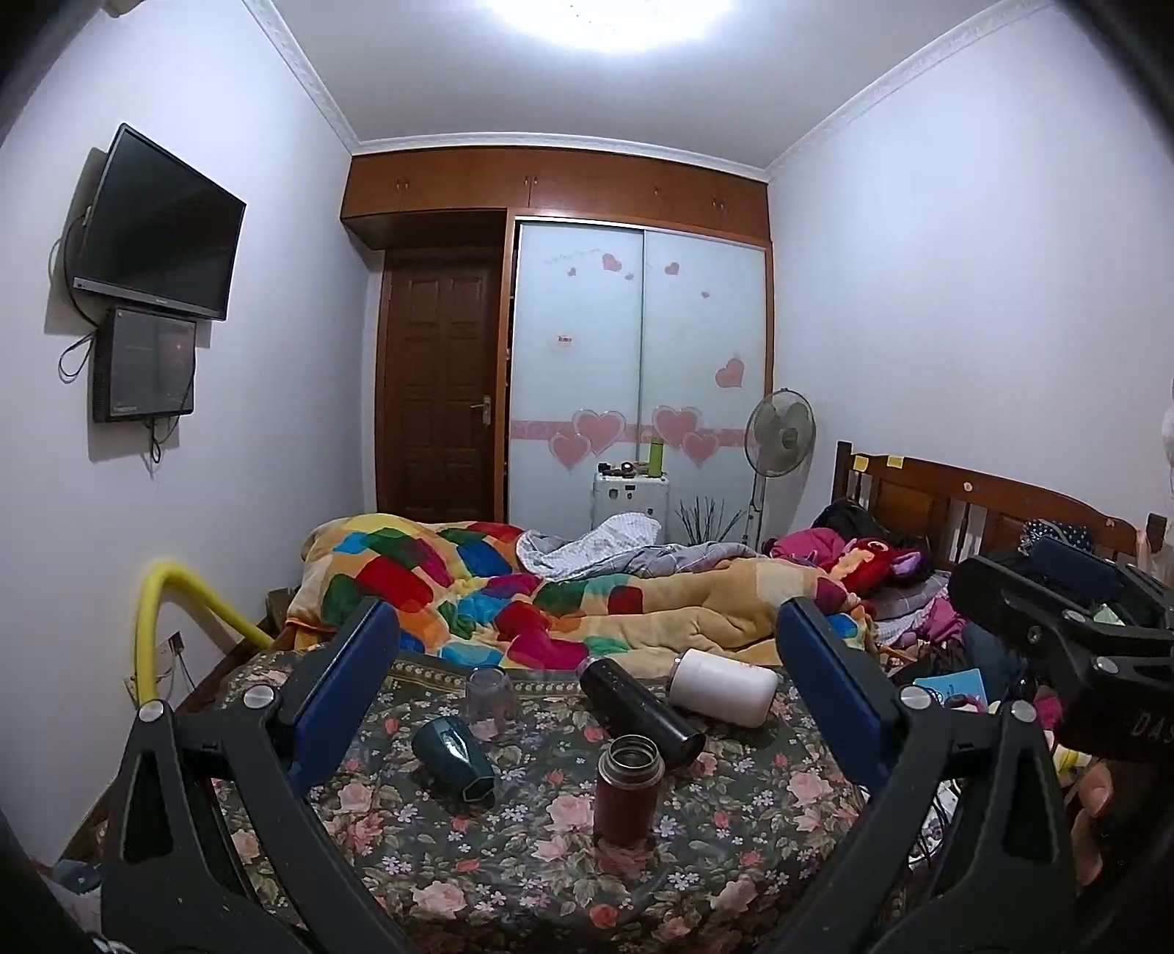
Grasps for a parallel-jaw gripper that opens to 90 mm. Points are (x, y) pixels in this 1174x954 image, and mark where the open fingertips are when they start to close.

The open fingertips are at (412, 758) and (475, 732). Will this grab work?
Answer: Yes

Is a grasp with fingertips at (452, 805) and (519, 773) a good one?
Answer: No

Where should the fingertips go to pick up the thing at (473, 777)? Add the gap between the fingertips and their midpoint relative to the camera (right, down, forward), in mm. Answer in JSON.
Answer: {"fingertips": [[423, 775], [488, 743]], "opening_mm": 88, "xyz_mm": [-144, 312, 406]}

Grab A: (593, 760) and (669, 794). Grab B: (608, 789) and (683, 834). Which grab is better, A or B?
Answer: A

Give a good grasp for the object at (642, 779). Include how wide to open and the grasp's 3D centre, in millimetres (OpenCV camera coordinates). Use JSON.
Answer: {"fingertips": [[586, 771], [674, 779]], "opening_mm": 80, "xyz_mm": [36, 271, 337]}

